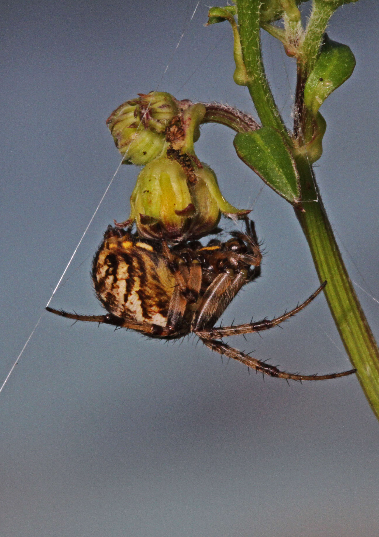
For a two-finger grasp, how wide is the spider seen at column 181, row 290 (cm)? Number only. 0.7
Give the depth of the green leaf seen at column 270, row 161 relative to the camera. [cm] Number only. 4.0
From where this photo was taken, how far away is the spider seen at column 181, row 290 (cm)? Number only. 5.5
